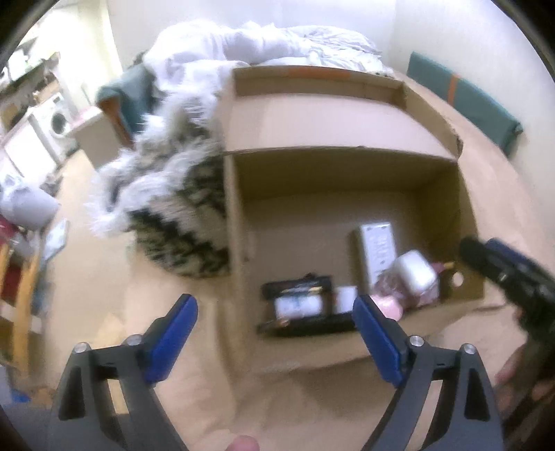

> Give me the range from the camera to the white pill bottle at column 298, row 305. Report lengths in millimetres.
222 millimeters
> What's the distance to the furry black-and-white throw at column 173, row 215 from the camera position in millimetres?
228 millimeters
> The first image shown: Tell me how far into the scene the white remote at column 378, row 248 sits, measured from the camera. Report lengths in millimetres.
242 millimeters
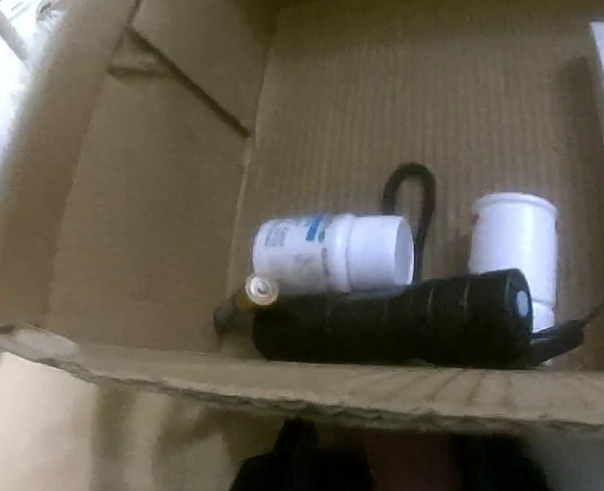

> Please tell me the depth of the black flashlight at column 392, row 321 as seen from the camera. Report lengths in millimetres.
111 millimeters
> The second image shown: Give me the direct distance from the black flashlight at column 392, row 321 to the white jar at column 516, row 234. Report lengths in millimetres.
42 millimeters
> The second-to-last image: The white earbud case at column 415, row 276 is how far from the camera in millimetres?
205 millimeters
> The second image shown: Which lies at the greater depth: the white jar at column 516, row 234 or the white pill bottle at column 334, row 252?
the white pill bottle
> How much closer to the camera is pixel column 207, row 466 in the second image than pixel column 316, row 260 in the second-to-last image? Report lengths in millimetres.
123 millimeters
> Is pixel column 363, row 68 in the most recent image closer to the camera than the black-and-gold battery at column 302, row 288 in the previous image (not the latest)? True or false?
true
